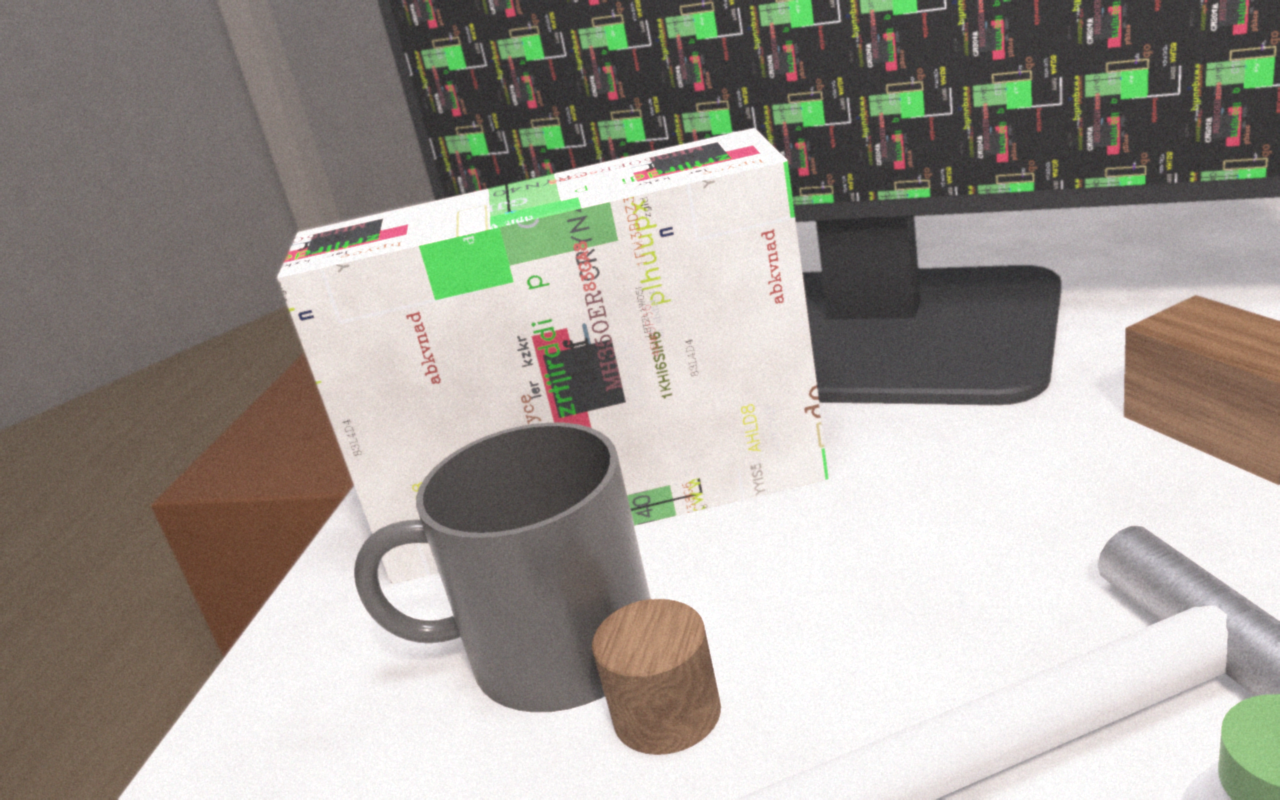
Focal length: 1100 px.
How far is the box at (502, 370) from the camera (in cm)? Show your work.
True size: about 22.7 cm
Edges: (327, 411), (805, 301)
Size in pixels = sqrt((805 - 327)^2 + (411 - 301)^2) = 490 px
Distance from the camera = focal length * true size / size in pixels = 1100 * 22.7 / 490 = 51.0 cm
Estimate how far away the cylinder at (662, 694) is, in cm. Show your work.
True size: about 5.8 cm
Edges: (639, 601), (677, 751)
Size in pixels = sqrt((677 - 639)^2 + (751 - 601)^2) = 155 px
Distance from the camera = focal length * true size / size in pixels = 1100 * 5.8 / 155 = 41.2 cm
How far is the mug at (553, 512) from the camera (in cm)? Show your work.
True size: about 10.4 cm
Edges: (465, 648), (604, 436)
Size in pixels = sqrt((604 - 465)^2 + (648 - 436)^2) = 254 px
Distance from the camera = focal length * true size / size in pixels = 1100 * 10.4 / 254 = 45.0 cm
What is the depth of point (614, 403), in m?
0.526
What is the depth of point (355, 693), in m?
0.486
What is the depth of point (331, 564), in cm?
58.2
